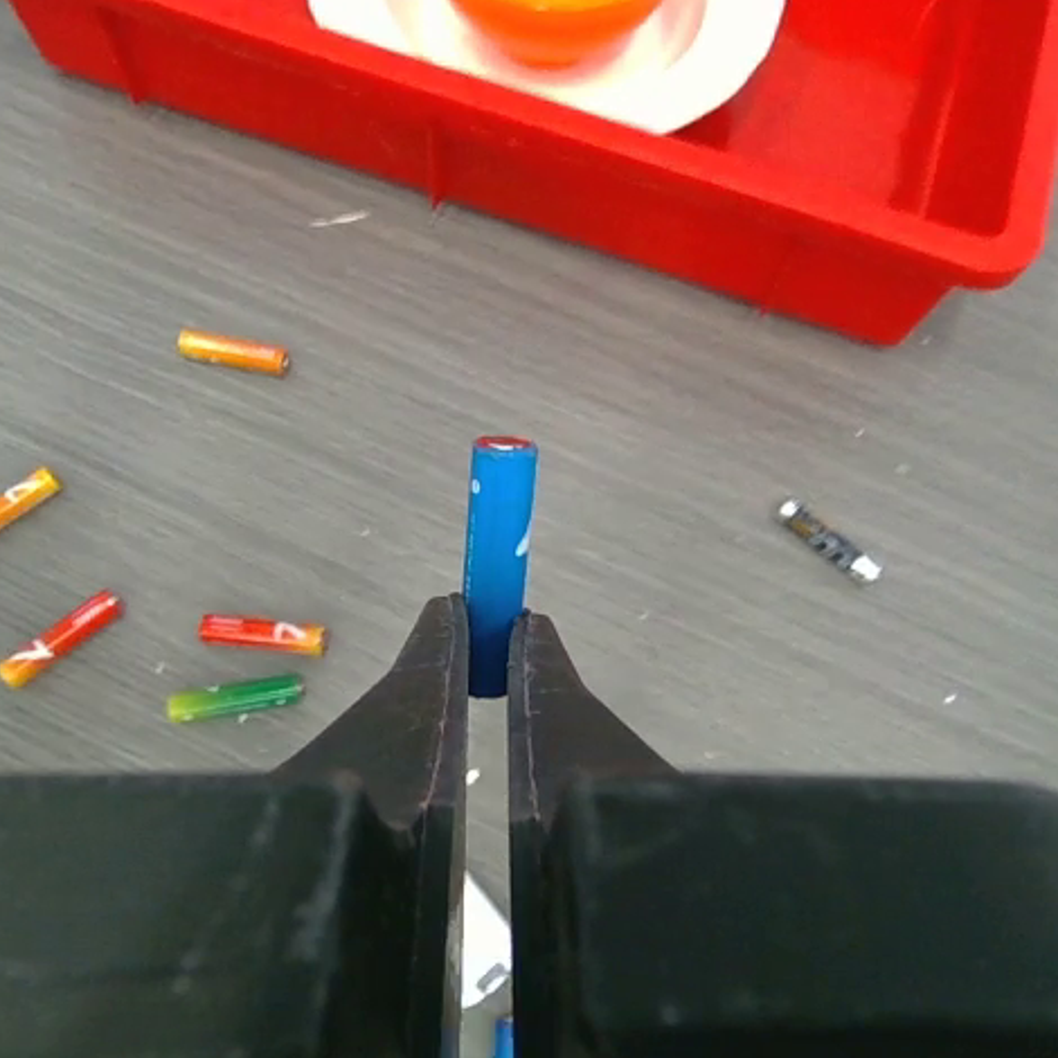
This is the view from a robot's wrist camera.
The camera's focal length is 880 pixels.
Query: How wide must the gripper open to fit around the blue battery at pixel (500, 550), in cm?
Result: I'd say 1.0 cm.
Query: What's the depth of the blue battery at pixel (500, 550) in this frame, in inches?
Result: That's 5.5 in.
